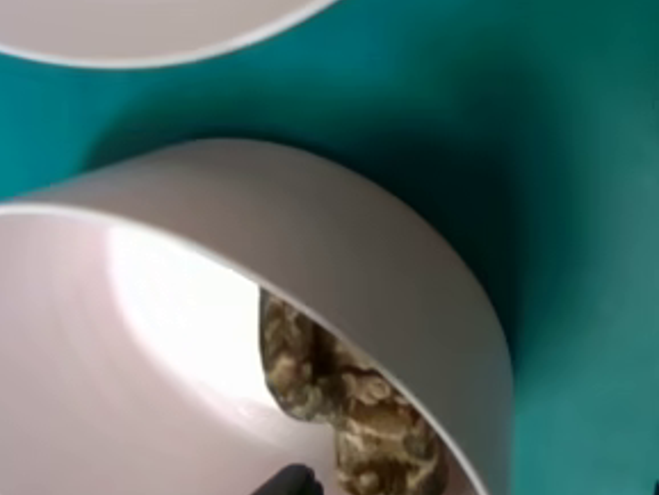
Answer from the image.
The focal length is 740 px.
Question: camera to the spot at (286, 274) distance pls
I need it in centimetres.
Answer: About 10.5 cm.

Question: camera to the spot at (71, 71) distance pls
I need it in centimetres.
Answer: About 16.0 cm.

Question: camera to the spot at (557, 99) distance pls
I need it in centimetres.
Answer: About 11.4 cm.

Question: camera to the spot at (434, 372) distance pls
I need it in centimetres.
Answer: About 11.0 cm.

